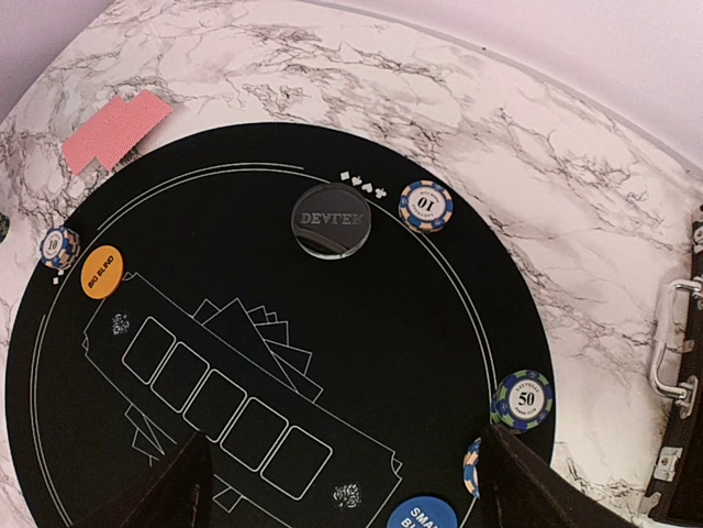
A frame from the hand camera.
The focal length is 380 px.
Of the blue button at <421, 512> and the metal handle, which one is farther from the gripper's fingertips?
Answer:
The metal handle
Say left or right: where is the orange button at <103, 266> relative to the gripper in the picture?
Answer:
Left
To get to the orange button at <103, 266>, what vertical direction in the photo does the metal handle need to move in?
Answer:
Up
